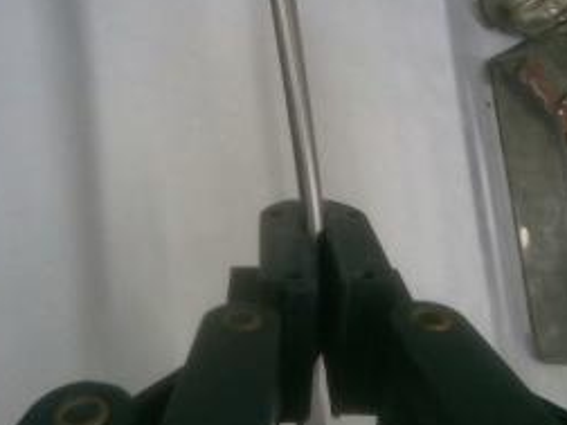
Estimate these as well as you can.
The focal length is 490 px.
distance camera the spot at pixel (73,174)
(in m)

Relative to the camera, the spot at pixel (73,174) sits at a depth of 0.137 meters.

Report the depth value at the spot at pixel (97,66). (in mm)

From the viewpoint of this photo, the spot at pixel (97,66) is 146 millimeters away.

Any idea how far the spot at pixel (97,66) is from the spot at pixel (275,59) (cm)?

The direct distance between the spot at pixel (97,66) and the spot at pixel (275,59) works out to 6.5 centimeters.

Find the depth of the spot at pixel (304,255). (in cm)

The spot at pixel (304,255) sits 8.6 centimeters from the camera.

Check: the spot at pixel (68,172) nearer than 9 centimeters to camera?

no

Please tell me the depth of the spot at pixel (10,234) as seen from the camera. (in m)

The spot at pixel (10,234) lies at roughly 0.127 meters from the camera.

